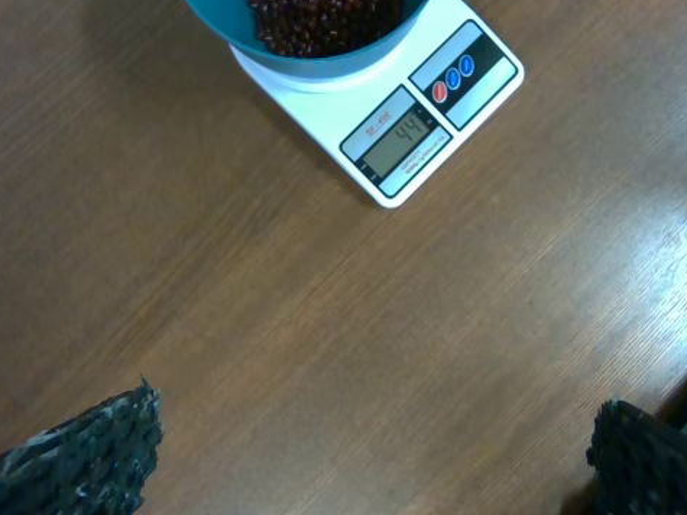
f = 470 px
> Report the distance the scale located at (412, 128) lies ahead of the fingertips along the gripper's heading.
(A) 24 inches (B) 3 inches (C) 5 inches (D) 11 inches
(D) 11 inches
> Within 0.4 inches, is the end effector aimed at the scale located at (412, 128)?
(A) No (B) Yes
(A) No
